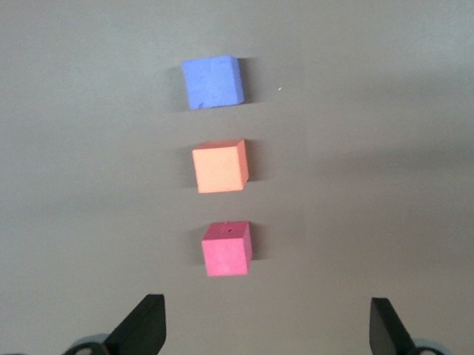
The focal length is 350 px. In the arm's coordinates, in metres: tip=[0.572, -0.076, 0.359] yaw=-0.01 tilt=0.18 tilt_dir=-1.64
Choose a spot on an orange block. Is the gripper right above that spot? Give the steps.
Orange block: pixel (220, 161)
Going straight down, the gripper lands at: (285, 162)
Gap right in the image: about -0.083 m
Gap up in the image: about 0.015 m
Image right, in the arm's axes = (cos(yaw), sin(yaw)) = (cos(-0.01), sin(-0.01)) = (1.000, -0.010)
Image up, in the arm's axes = (-sin(yaw), cos(yaw)) = (0.010, 1.000)
Move = gap right * image right + gap up * image up = -0.083 * (1.000, -0.010) + 0.015 * (0.010, 1.000) = (-0.083, 0.016) m
Target = tip + move = (0.572, -0.076) + (-0.083, 0.016) = (0.489, -0.060) m
Distance to move = sqrt((-0.083)^2 + 0.016^2) = 0.085 m
Lined up (within 0.02 m)? 0.085 >= 0.02, so no
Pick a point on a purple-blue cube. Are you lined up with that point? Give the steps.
Purple-blue cube: pixel (212, 78)
Going straight down, the gripper lands at: (285, 162)
Gap right in the image: about -0.086 m
Gap up in the image: about 0.120 m
Image right, in the arm's axes = (cos(yaw), sin(yaw)) = (cos(-0.01), sin(-0.01)) = (1.000, -0.010)
Image up, in the arm's axes = (-sin(yaw), cos(yaw)) = (0.010, 1.000)
Move = gap right * image right + gap up * image up = -0.086 * (1.000, -0.010) + 0.120 * (0.010, 1.000) = (-0.085, 0.121) m
Target = tip + move = (0.572, -0.076) + (-0.085, 0.121) = (0.487, 0.045) m
Distance to move = sqrt((-0.085)^2 + 0.121^2) = 0.148 m
Lined up (within 0.02 m)? 0.148 >= 0.02, so no
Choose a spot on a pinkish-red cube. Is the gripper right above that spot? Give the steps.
Pinkish-red cube: pixel (226, 242)
Going straight down, the gripper lands at: (285, 162)
Gap right in the image: about -0.085 m
Gap up in the image: about -0.104 m
Image right, in the arm's axes = (cos(yaw), sin(yaw)) = (cos(-0.01), sin(-0.01)) = (1.000, -0.010)
Image up, in the arm's axes = (-sin(yaw), cos(yaw)) = (0.010, 1.000)
Move = gap right * image right + gap up * image up = -0.085 * (1.000, -0.010) + (-0.104) * (0.010, 1.000) = (-0.086, -0.103) m
Target = tip + move = (0.572, -0.076) + (-0.086, -0.103) = (0.486, -0.179) m
Distance to move = sqrt((-0.086)^2 + (-0.103)^2) = 0.134 m
Lined up (within 0.02 m)? 0.134 >= 0.02, so no
